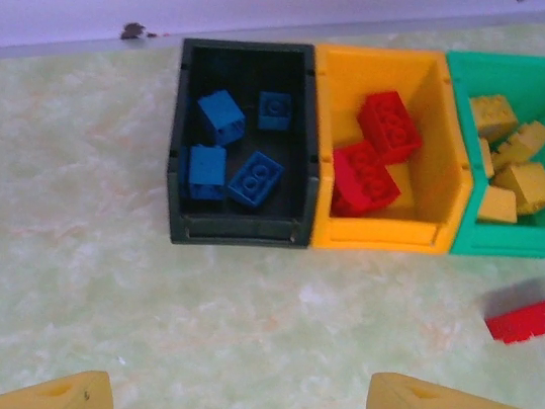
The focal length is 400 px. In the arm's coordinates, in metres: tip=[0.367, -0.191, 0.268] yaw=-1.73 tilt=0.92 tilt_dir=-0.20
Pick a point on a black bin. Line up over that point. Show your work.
Black bin: pixel (176, 152)
Where the gripper would land: (225, 399)
Gap right in the image ≈ -0.044 m
Gap up in the image ≈ 0.180 m
Image right, in the arm's axes = (cos(yaw), sin(yaw)) = (cos(-1.73), sin(-1.73)) = (-0.159, -0.987)
Image up, in the arm's axes = (-sin(yaw), cos(yaw)) = (0.987, -0.159)
Move = gap right * image right + gap up * image up = -0.044 * (-0.159, -0.987) + 0.180 * (0.987, -0.159) = (0.185, 0.015) m
Goal = tip + move = (0.367, -0.191) + (0.185, 0.015) = (0.552, -0.176) m
Distance to move = sqrt(0.185^2 + 0.015^2) = 0.186 m
Lined up to begin with (within 0.02 m)? 0.186 >= 0.02, so no
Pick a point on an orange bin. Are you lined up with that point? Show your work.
Orange bin: pixel (386, 236)
Where the gripper would land: (225, 399)
Gap right in the image ≈ 0.134 m
Gap up in the image ≈ 0.130 m
Image right, in the arm's axes = (cos(yaw), sin(yaw)) = (cos(-1.73), sin(-1.73)) = (-0.159, -0.987)
Image up, in the arm's axes = (-sin(yaw), cos(yaw)) = (0.987, -0.159)
Move = gap right * image right + gap up * image up = 0.134 * (-0.159, -0.987) + 0.130 * (0.987, -0.159) = (0.107, -0.153) m
Goal = tip + move = (0.367, -0.191) + (0.107, -0.153) = (0.474, -0.344) m
Distance to move = sqrt(0.107^2 + (-0.153)^2) = 0.187 m
Lined up (within 0.02 m)? 0.187 >= 0.02, so no
